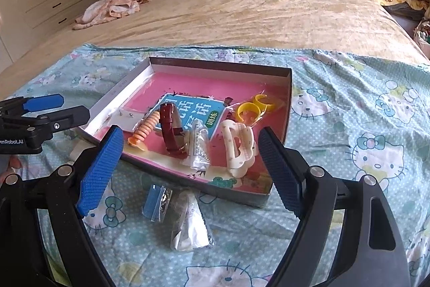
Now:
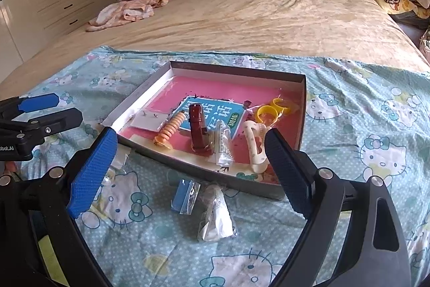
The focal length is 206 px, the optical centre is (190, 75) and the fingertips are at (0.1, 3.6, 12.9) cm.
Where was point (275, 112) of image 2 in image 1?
[258, 110]
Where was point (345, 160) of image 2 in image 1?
[335, 162]
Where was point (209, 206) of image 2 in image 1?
[182, 214]
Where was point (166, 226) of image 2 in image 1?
[140, 232]
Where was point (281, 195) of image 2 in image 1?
[262, 202]
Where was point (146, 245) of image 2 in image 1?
[119, 252]
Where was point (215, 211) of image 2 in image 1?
[188, 220]
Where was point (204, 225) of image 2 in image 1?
[177, 234]
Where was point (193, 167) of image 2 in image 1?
[166, 171]
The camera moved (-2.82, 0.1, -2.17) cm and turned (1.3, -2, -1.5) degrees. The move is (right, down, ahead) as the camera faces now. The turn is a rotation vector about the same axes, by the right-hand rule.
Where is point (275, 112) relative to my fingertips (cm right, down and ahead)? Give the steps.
Match in image 1: (258, 110)
Lens distortion: too large to triangulate
Depth ≈ 30.5 cm
Right of the camera ≈ 13.6 cm
Down from the camera ≈ 5.9 cm
From the fingertips = (right, down, depth) - fingertips = (13.6, 5.9, 30.5) - (0.1, 3.6, 12.9) = (13.5, 2.3, 17.6) cm
Between the fingers? no
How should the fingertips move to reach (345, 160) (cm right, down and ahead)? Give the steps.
Match in image 1: (335, 162)
Lens distortion: too large to triangulate
Depth ≈ 20.4 cm
Right of the camera ≈ 21.3 cm
Down from the camera ≈ 11.6 cm
From the fingertips = (right, down, depth) - fingertips = (21.3, 11.6, 20.4) - (0.1, 3.6, 12.9) = (21.2, 8.0, 7.5) cm
Between the fingers? no
